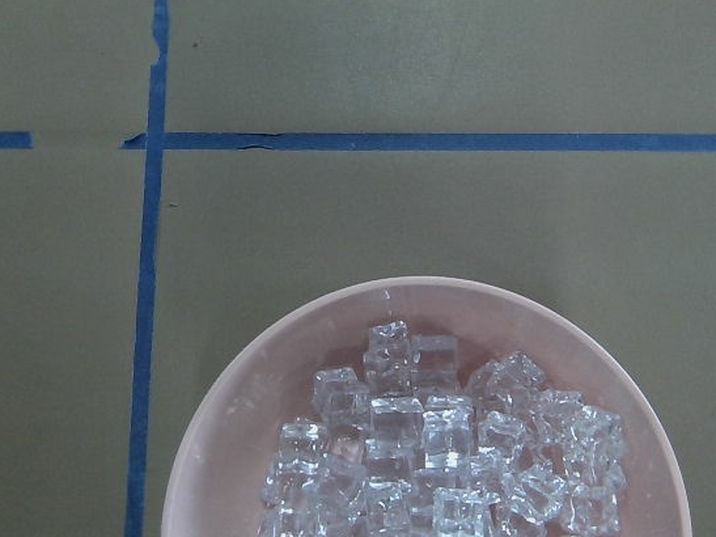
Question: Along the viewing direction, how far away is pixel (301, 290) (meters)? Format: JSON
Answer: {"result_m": 0.342}

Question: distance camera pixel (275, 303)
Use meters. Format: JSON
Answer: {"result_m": 0.342}

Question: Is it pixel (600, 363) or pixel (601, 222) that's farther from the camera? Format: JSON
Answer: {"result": "pixel (601, 222)"}

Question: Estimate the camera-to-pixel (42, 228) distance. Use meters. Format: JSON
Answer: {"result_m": 0.349}

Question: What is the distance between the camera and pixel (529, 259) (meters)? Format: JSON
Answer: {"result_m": 0.342}

